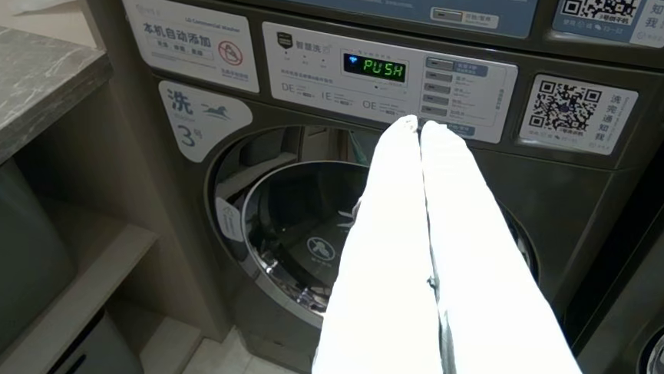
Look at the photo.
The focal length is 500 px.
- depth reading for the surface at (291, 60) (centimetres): 57.2
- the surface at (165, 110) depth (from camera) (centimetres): 77.4
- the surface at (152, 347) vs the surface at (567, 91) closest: surface at (567, 91)
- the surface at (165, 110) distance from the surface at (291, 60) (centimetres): 28.8
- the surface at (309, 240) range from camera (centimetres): 86.0
